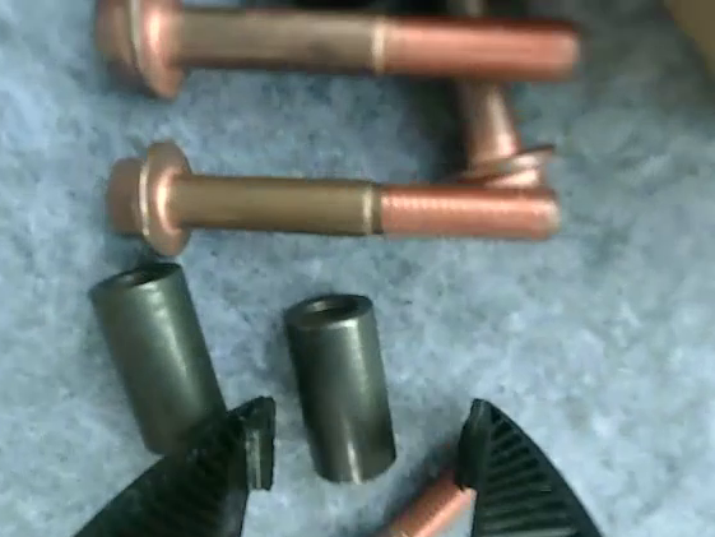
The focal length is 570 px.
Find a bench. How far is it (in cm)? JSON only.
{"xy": [3, 255], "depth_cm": 11.6}
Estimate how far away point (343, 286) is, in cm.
11.7
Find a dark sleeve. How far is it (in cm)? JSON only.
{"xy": [342, 387], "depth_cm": 10.8}
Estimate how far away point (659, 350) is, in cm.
12.1
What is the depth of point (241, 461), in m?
0.106
